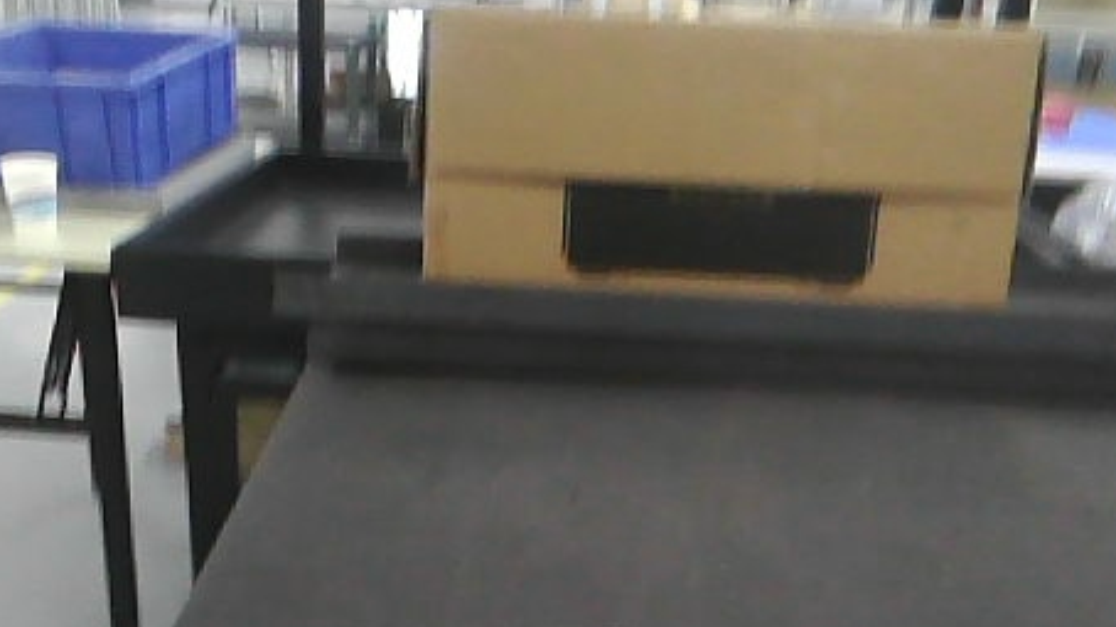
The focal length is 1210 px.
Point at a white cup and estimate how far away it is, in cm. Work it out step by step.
Location: (28, 175)
Edges: (28, 153), (28, 232)
Apparent size = 232 - 153 = 79 px
True size: about 9.3 cm
Depth = focal length * true size / apparent size = 1210 * 9.3 / 79 = 142.4 cm
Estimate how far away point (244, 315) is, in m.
1.375
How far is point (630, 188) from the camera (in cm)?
94.3
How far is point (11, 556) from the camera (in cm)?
206.2
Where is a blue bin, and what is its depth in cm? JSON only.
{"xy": [126, 102], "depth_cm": 149.4}
